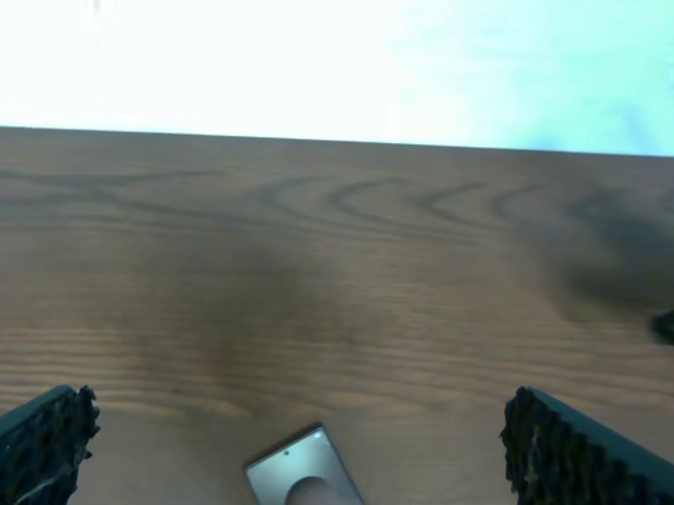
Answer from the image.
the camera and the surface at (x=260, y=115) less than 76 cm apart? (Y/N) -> Y
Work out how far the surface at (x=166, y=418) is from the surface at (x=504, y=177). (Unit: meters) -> 0.50
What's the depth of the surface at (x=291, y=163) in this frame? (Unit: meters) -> 0.58
